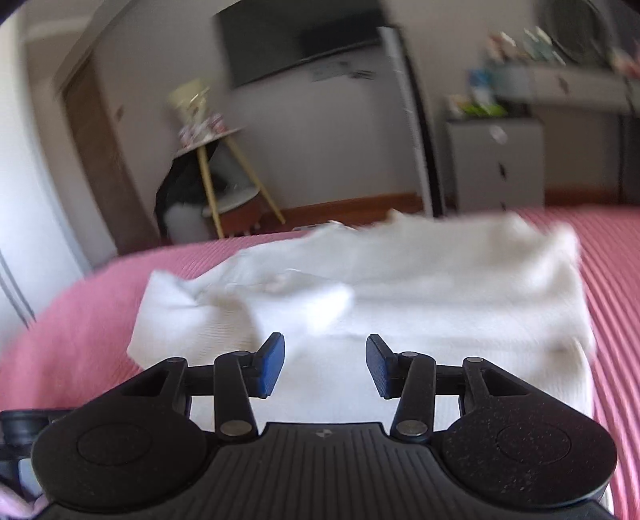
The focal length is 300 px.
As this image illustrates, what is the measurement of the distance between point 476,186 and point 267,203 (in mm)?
1380

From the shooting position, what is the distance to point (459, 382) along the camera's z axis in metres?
0.081

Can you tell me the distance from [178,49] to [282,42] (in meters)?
0.837

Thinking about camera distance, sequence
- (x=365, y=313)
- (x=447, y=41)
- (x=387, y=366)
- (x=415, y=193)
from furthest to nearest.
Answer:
(x=415, y=193), (x=447, y=41), (x=365, y=313), (x=387, y=366)

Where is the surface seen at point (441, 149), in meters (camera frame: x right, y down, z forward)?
(0.559, -0.581, 1.263)

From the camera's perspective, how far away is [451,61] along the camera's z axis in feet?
3.580

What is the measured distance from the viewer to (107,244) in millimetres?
2654

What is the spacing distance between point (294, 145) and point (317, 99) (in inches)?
12.84

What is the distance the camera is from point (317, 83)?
1.438 metres

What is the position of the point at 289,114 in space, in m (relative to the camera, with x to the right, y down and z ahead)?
(-0.201, -0.928, 1.590)

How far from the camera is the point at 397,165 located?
5.238 ft

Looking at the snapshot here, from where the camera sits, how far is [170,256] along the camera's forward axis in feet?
1.677

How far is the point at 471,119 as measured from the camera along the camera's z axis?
0.948 metres

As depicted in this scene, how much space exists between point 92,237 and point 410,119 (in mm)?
3175

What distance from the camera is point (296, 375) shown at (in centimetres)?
20.7

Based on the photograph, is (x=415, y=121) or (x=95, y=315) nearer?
(x=95, y=315)

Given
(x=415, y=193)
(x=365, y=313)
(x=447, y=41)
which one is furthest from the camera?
(x=415, y=193)

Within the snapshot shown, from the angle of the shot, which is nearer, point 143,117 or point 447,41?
point 447,41

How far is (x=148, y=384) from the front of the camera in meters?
0.073

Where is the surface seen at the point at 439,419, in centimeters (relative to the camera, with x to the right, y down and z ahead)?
(6.2, 8.0, 13.7)

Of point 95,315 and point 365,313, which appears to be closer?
point 365,313

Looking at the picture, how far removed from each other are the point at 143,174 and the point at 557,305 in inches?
109.20

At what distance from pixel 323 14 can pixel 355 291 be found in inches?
62.30
